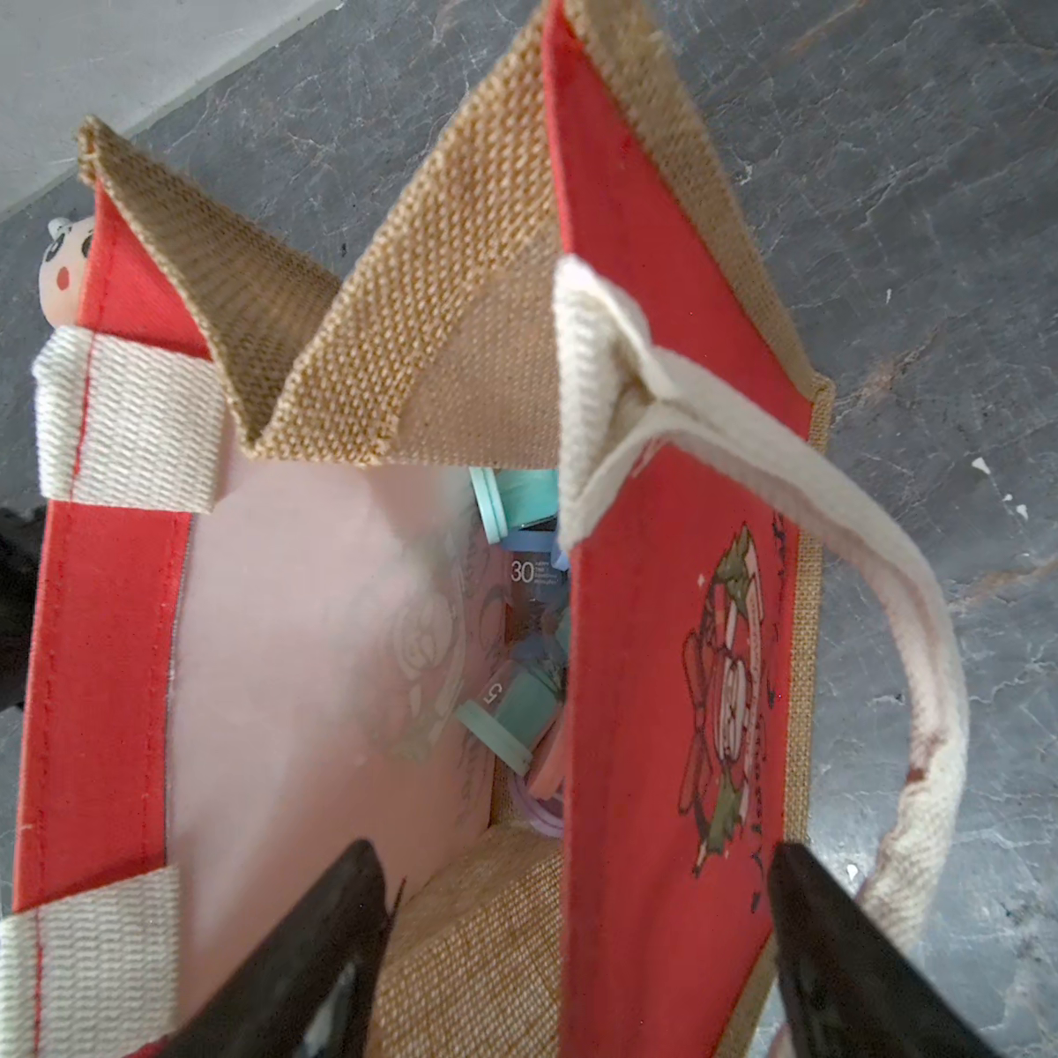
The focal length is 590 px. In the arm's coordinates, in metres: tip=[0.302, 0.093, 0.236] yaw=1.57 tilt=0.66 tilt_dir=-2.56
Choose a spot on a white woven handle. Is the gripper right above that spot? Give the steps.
White woven handle: pixel (622, 376)
Where the gripper would land: (590, 867)
Gap right in the image ≈ 0.013 m
Gap up in the image ≈ 0.067 m
Image right, in the arm's axes = (cos(yaw), sin(yaw)) = (cos(1.57), sin(1.57)) = (0.001, 1.000)
Image up, in the arm's axes = (-sin(yaw), cos(yaw)) = (-1.000, 0.001)
Move = gap right × image right + gap up × image up = 0.013 × (0.001, 1.000) + 0.067 × (-1.000, 0.001) = (-0.067, 0.013) m
Goal = tip + move = (0.302, 0.093) + (-0.067, 0.013) = (0.235, 0.106) m
Distance to move = √((-0.067)² + 0.013²) = 0.068 m
Lined up (within 0.02 m)? 0.068 ≥ 0.02, so no
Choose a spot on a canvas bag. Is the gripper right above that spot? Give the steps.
Canvas bag: pixel (481, 350)
Where the gripper would land: (590, 867)
Gap right in the image ≈ -0.033 m
Gap up in the image ≈ 0.090 m
Image right, in the arm's axes = (cos(yaw), sin(yaw)) = (cos(1.57), sin(1.57)) = (0.001, 1.000)
Image up, in the arm's axes = (-sin(yaw), cos(yaw)) = (-1.000, 0.001)
Move = gap right × image right + gap up × image up = -0.033 × (0.001, 1.000) + 0.090 × (-1.000, 0.001) = (-0.090, -0.033) m
Goal = tip + move = (0.302, 0.093) + (-0.090, -0.033) = (0.212, 0.060) m
Distance to move = √((-0.090)² + (-0.033)²) = 0.096 m
Lined up (within 0.02 m)? 0.096 ≥ 0.02, so no
